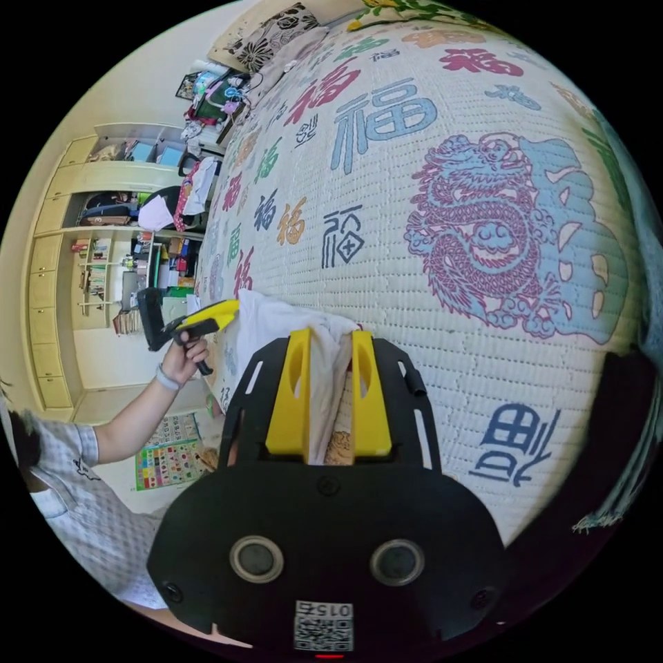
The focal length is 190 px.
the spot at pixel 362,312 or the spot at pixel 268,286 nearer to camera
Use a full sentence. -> In the depth comparison of the spot at pixel 362,312 and the spot at pixel 268,286, the closer one is the spot at pixel 362,312.
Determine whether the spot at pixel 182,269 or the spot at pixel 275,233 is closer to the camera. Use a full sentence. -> Between the spot at pixel 182,269 and the spot at pixel 275,233, the one that comes first in depth is the spot at pixel 275,233.
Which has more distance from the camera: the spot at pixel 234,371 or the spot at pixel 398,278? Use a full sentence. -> Of the spot at pixel 398,278 and the spot at pixel 234,371, the more remote from the camera is the spot at pixel 234,371.
